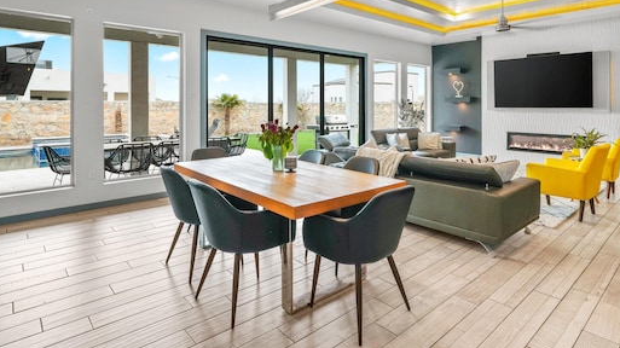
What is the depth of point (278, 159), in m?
3.008
